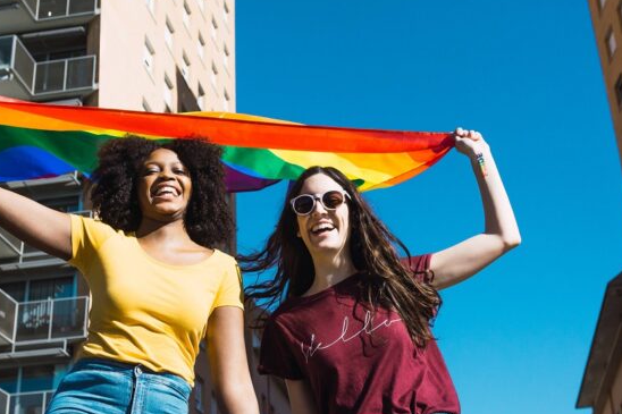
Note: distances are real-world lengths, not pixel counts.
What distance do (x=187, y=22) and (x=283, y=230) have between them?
43.6 metres

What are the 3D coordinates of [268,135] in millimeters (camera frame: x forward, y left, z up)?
(6559, 269, 448)

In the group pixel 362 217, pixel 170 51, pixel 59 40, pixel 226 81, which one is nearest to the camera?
pixel 362 217

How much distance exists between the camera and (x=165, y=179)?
3.90 metres

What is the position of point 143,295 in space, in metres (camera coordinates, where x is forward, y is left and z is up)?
(3.46, 0.56, -0.30)

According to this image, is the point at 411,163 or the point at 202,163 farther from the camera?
the point at 411,163

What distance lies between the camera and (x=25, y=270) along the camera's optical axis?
98.3 ft

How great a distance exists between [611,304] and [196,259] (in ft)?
187

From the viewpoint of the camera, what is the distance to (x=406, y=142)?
256 inches

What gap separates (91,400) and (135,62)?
34.3 meters

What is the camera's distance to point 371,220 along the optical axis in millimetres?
4136

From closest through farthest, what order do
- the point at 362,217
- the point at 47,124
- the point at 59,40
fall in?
1. the point at 362,217
2. the point at 47,124
3. the point at 59,40

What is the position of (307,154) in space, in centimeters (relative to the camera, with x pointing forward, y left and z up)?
(721, 3, 36)

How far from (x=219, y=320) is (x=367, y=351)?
0.53 metres

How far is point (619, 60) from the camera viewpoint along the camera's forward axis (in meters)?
46.0

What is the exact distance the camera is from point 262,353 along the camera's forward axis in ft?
12.6

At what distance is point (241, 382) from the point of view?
3.64 m

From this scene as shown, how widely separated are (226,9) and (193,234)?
5366 centimetres

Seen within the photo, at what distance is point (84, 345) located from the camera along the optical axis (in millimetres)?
3503

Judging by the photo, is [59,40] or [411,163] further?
[59,40]

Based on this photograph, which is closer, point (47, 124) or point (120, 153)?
point (120, 153)

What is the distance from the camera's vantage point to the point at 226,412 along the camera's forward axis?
3588mm

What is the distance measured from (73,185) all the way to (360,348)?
89.9 ft
